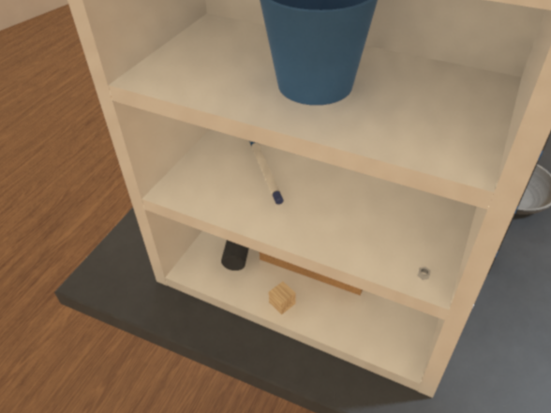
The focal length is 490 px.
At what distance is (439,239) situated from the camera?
0.45 metres

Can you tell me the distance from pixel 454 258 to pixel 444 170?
141 mm

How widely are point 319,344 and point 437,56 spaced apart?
310 mm

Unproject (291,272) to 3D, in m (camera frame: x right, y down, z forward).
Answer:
(0.020, 0.078, 0.588)

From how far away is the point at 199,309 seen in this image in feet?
1.89

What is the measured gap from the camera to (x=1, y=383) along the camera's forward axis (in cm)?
136.0

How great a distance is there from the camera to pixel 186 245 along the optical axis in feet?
2.01

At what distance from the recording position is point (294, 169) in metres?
0.52

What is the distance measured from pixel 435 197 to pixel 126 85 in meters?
0.31

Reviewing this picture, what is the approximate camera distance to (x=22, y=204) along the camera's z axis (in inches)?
72.56

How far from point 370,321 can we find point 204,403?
905mm

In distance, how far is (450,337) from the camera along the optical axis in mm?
417

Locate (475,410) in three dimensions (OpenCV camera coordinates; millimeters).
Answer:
(196, 199, 485)

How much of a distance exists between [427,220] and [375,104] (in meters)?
0.14

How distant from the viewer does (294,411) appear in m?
1.28

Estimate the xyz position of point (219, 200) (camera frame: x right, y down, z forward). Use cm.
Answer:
(-5.5, -0.6, 49.0)

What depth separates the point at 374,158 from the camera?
32.8 centimetres
